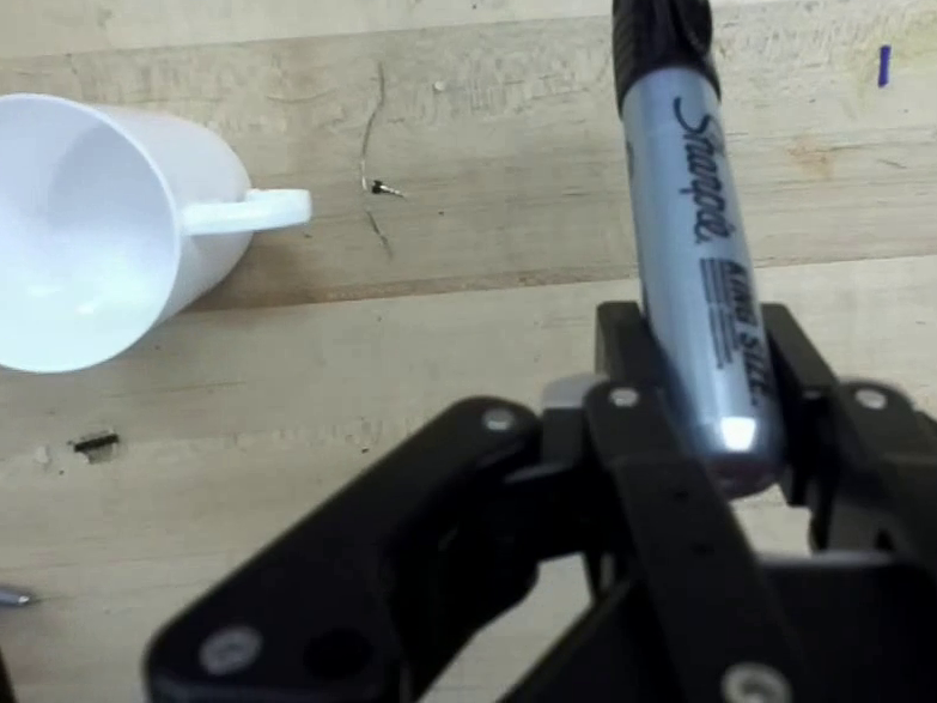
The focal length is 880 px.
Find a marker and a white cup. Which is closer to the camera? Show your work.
Marker: at (689, 189), depth ≈ 16.8 cm
White cup: at (44, 236), depth ≈ 29.1 cm
Comparison: 16.8 < 29.1
Answer: marker
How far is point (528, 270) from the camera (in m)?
0.317
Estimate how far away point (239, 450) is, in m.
0.324
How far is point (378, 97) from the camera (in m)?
0.306
